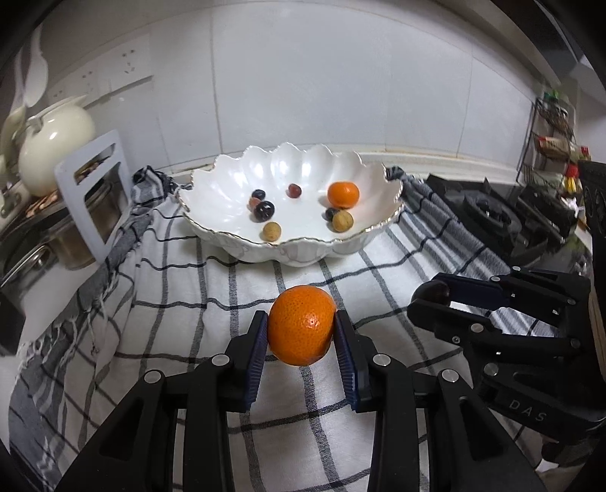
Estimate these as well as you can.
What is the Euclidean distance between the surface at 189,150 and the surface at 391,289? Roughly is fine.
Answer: 40 centimetres.
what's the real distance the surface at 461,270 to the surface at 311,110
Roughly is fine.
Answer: 36 centimetres.
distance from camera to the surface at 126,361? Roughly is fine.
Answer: 16 centimetres.
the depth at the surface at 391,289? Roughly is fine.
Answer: 23 centimetres.
